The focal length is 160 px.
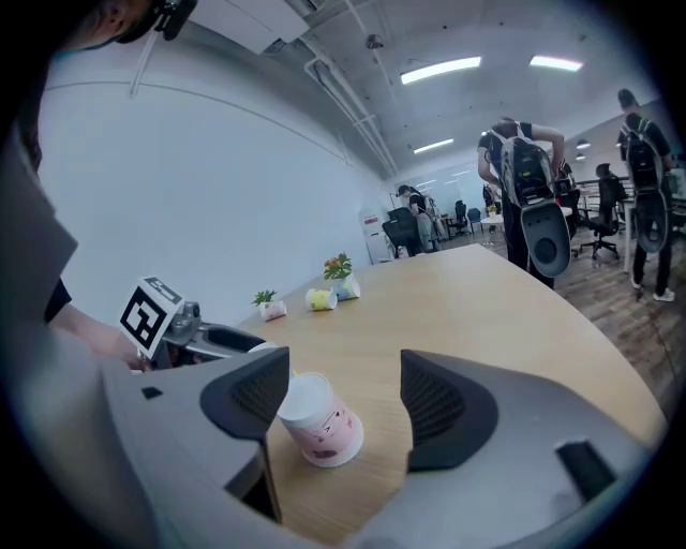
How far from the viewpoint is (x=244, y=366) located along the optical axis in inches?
2.38

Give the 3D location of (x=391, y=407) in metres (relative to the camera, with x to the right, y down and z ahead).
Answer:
(0.057, 0.164, 0.152)

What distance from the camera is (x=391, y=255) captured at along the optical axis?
234.6 centimetres

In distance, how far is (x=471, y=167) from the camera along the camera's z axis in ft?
12.302

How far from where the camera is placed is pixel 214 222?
0.640 m

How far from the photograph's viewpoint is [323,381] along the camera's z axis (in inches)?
5.07

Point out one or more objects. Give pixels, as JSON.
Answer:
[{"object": "pink-print cup", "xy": [318, 420]}]

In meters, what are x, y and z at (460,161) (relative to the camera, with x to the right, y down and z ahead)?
(3.673, -3.410, 3.840)

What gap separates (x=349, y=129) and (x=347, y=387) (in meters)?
4.208

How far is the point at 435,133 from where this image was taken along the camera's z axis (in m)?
3.629

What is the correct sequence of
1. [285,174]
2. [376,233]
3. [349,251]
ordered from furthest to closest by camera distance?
[376,233]
[349,251]
[285,174]

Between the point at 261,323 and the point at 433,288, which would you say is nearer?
the point at 433,288

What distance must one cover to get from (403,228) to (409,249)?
281mm

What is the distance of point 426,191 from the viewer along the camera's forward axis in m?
4.537

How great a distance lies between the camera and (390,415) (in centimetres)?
14.3

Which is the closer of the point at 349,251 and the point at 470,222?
the point at 349,251

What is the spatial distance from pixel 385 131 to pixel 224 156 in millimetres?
5075

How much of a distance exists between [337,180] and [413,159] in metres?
4.236
